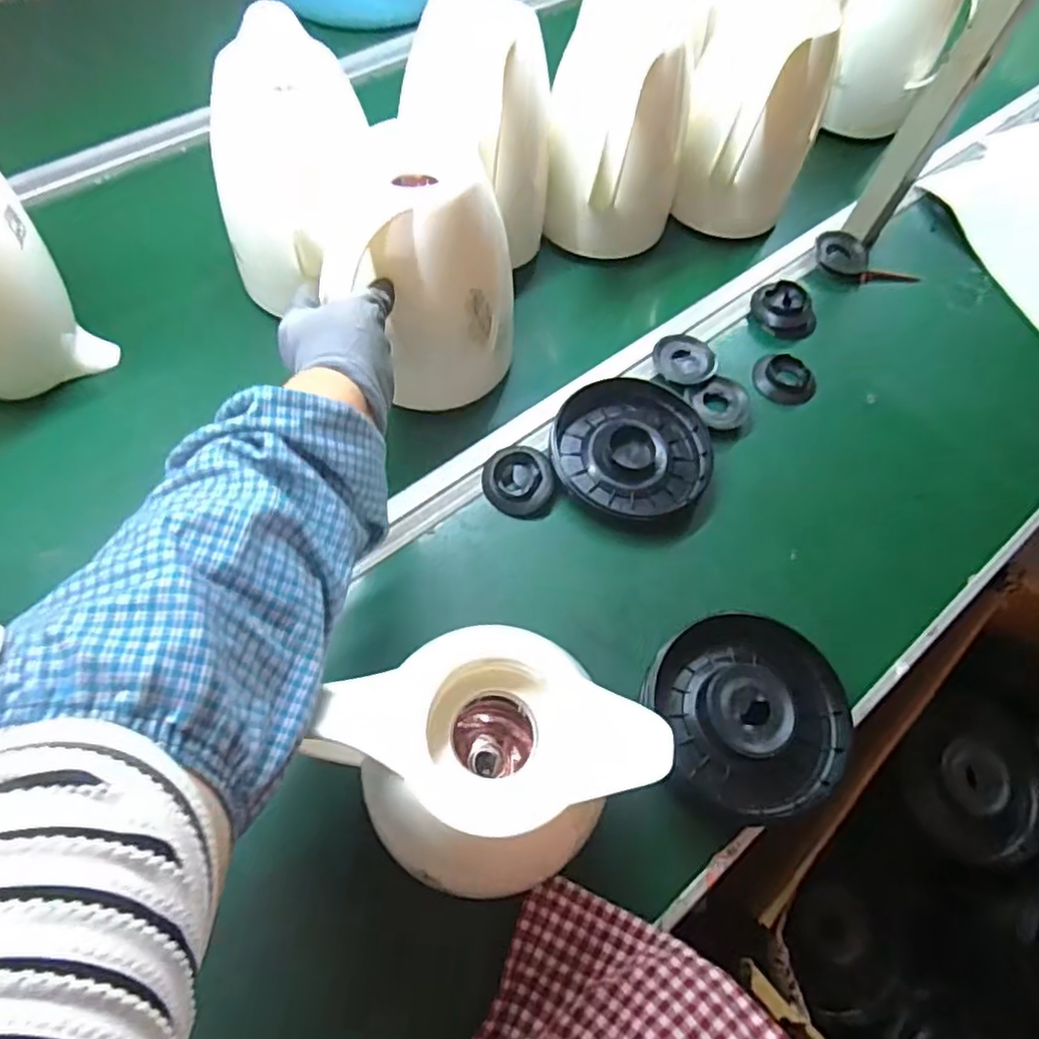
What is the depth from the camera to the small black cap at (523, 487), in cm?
57.8
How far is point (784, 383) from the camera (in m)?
0.648
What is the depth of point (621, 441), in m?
0.593
